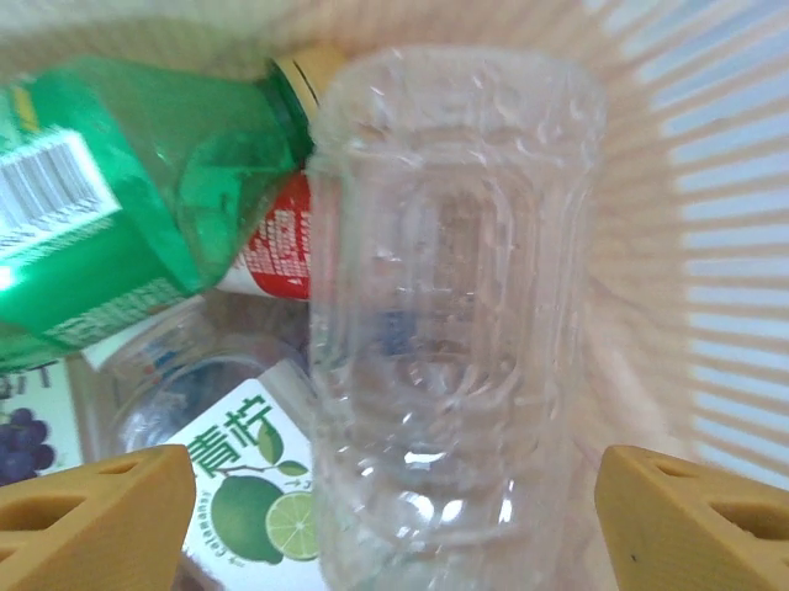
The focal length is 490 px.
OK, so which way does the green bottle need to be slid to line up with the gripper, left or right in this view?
right

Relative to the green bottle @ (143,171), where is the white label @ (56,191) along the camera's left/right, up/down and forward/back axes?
left 0.014 m; down 0.006 m; back 0.007 m

